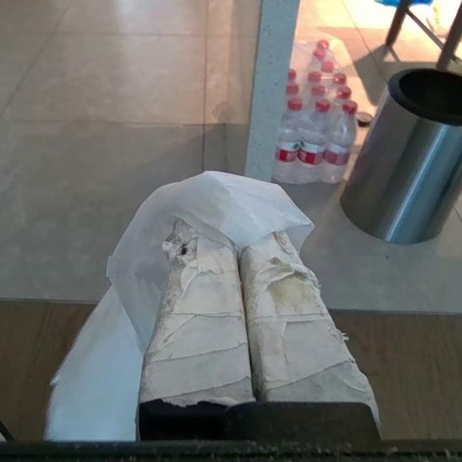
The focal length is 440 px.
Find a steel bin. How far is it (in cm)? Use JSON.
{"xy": [416, 159], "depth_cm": 84.8}
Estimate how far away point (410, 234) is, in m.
0.979
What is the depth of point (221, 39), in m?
1.739
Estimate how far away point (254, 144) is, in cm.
60.7
